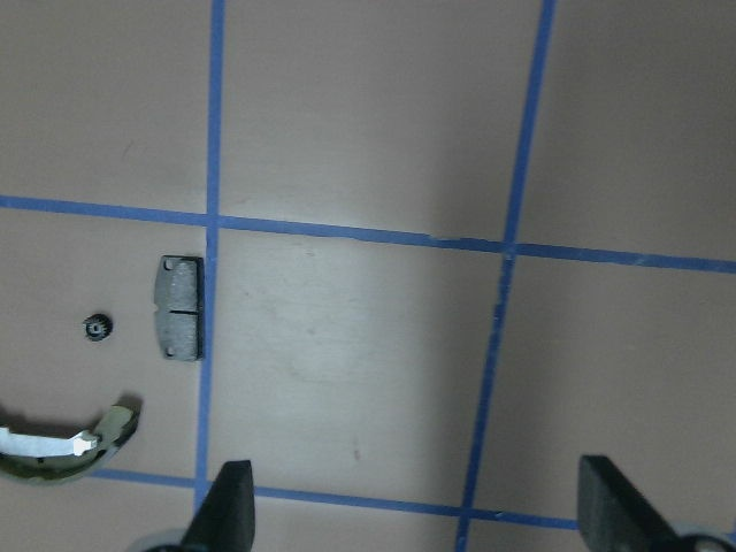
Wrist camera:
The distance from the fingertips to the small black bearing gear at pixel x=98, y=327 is 375 millimeters.
